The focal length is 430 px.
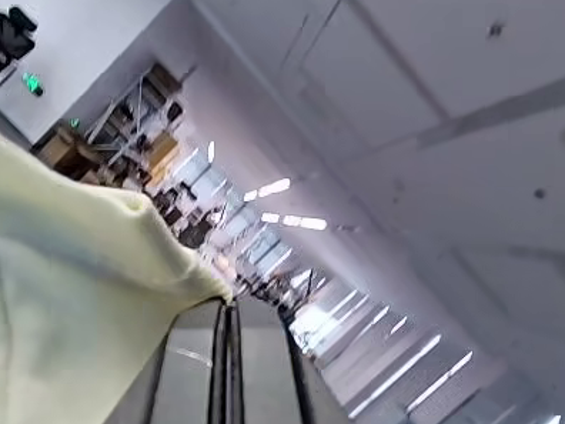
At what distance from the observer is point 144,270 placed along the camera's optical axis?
96 millimetres

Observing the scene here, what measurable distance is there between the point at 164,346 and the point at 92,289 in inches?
1.49

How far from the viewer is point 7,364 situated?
0.10 metres

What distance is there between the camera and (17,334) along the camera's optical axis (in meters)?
0.10

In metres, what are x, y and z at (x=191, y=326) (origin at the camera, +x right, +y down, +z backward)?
(-0.017, 0.021, -0.077)

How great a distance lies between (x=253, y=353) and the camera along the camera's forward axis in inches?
2.69

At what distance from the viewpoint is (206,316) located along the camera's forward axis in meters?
0.08

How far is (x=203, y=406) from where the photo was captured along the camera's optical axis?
0.196 ft

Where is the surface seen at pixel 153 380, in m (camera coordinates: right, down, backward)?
(-0.021, 0.027, -0.065)

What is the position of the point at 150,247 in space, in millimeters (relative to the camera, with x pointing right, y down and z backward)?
(-30, 8, -95)

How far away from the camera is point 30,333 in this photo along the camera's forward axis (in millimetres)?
99

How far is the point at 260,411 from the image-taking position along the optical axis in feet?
0.19

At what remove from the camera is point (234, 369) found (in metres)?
0.07
